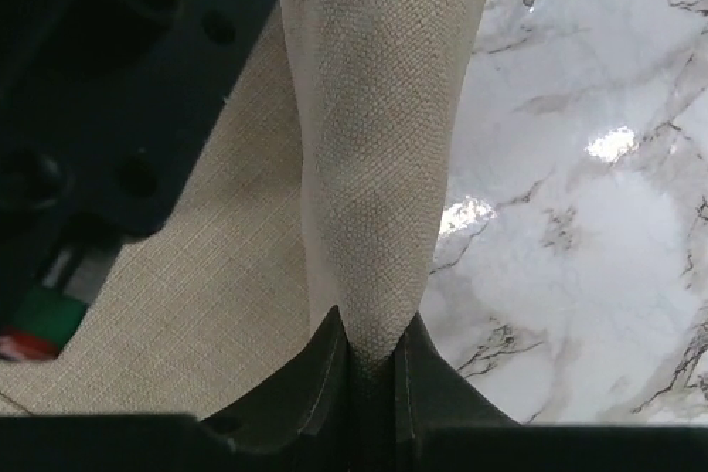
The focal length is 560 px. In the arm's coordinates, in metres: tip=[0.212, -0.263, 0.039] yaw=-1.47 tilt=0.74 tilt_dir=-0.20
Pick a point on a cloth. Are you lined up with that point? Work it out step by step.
Cloth: pixel (327, 149)
Going straight down, the gripper lands at: (359, 297)
Gap right in the picture ~ -0.016 m
Gap up in the picture ~ 0.046 m
Picture right, in the arm's axes = (cos(yaw), sin(yaw)) = (cos(-1.47), sin(-1.47)) = (0.101, -0.995)
Picture up, in the arm's axes = (-sin(yaw), cos(yaw)) = (0.995, 0.101)
Move = gap right * picture right + gap up * picture up = -0.016 * (0.101, -0.995) + 0.046 * (0.995, 0.101) = (0.044, 0.021) m
Target = tip + move = (0.212, -0.263) + (0.044, 0.021) = (0.256, -0.242) m
Distance to move = sqrt(0.044**2 + 0.021**2) = 0.049 m
Lined up (within 0.02 m)? 0.049 >= 0.02, so no
